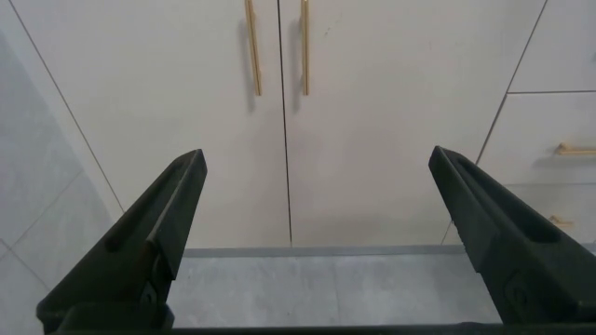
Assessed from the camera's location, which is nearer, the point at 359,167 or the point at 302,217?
the point at 359,167

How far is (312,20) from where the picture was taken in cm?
46.5

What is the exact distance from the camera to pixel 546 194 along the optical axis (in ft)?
2.284

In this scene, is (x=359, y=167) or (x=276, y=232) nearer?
(x=359, y=167)

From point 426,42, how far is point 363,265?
63.6 centimetres

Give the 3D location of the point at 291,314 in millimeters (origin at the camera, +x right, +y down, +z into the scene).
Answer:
(-5, 370, 792)

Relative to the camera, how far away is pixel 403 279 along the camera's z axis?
854mm

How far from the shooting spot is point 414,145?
1.995ft

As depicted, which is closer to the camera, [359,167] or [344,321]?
[359,167]

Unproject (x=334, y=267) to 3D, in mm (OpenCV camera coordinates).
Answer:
(120, 281, 897)

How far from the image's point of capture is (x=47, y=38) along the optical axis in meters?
0.490

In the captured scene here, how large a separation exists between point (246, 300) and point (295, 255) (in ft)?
0.631

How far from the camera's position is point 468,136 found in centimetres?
59.5

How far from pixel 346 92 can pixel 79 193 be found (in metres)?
0.588

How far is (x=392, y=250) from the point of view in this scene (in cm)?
90.8

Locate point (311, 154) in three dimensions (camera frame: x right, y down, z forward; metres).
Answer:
(0.035, -0.037, 0.623)

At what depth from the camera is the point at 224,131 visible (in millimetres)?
593

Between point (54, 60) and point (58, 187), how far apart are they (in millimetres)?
239

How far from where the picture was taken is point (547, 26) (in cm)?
46.8

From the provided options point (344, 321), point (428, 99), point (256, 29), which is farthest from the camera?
point (344, 321)

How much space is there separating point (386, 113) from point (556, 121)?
0.335 metres

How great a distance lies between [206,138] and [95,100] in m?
0.206

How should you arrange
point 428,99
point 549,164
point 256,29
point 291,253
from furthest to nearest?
point 291,253 > point 549,164 > point 428,99 > point 256,29
